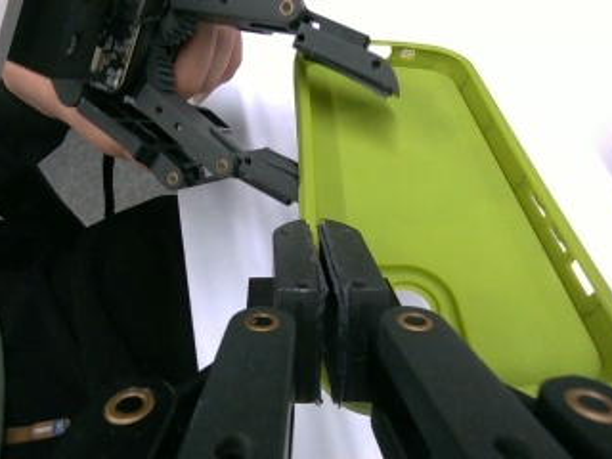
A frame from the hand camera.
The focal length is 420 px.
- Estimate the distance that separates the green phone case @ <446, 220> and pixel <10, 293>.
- 13.7 in
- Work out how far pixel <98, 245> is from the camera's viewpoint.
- 14.2 in
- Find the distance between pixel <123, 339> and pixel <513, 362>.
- 11.3 in
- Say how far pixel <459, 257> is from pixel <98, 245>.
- 13.0 in
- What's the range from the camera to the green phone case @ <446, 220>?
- 5.2 in
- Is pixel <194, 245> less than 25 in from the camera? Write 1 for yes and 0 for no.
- 1
